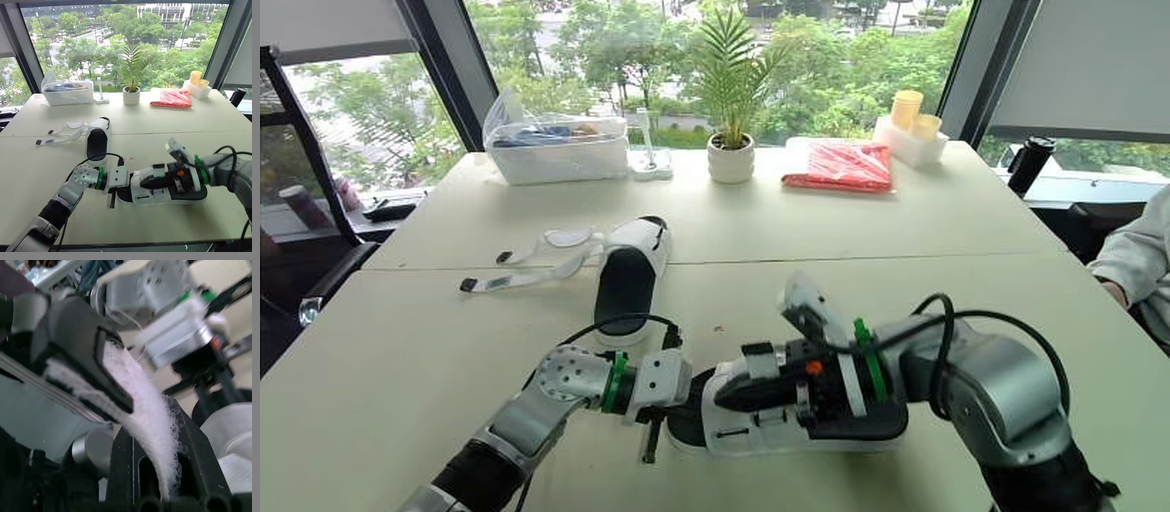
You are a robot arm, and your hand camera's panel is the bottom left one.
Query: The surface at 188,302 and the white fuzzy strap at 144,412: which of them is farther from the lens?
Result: I think the surface at 188,302.
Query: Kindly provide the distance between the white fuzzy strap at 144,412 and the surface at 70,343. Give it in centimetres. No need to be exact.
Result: ~3 centimetres
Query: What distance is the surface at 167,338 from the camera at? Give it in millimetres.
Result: 120 millimetres, roughly.
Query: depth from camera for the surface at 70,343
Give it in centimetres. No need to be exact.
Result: 7 centimetres, roughly.
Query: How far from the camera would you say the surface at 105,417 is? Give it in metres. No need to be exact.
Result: Looks like 0.07 metres.
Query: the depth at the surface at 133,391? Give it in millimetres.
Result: Close to 79 millimetres.
